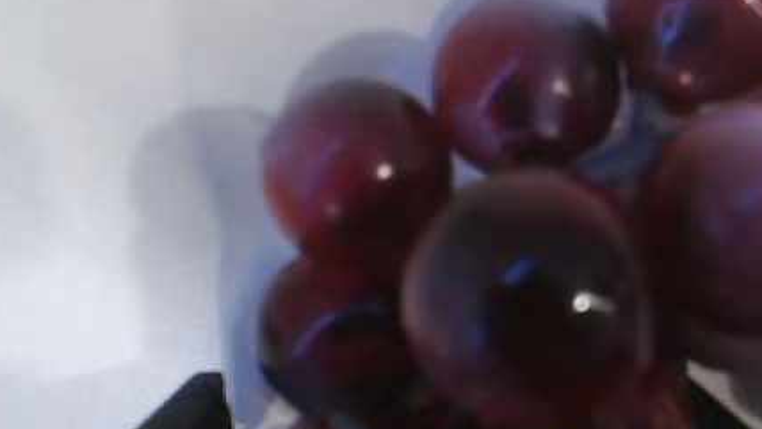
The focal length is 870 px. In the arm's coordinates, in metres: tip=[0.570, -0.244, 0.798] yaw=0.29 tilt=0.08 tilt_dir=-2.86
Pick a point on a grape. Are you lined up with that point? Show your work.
Grape: at (527, 75)
Going straight down, the gripper lands at: (429, 395)
Offset right in the picture ≈ 0.010 m
Offset up in the picture ≈ 0.049 m
Picture right, in the arm's axes = (cos(yaw), sin(yaw)) = (cos(0.29), sin(0.29)) = (0.958, 0.286)
Picture up, in the arm's axes = (-sin(yaw), cos(yaw)) = (-0.286, 0.958)
Move = offset right * picture right + offset up * picture up = 0.010 * (0.958, 0.286) + 0.049 * (-0.286, 0.958) = (-0.004, 0.050) m
New position = tip + move = (0.570, -0.244) + (-0.004, 0.050) = (0.566, -0.194) m
Distance to move = sqrt((-0.004)^2 + 0.050^2) = 0.050 m
Lined up (within 0.02 m)? 0.050 >= 0.02, so no
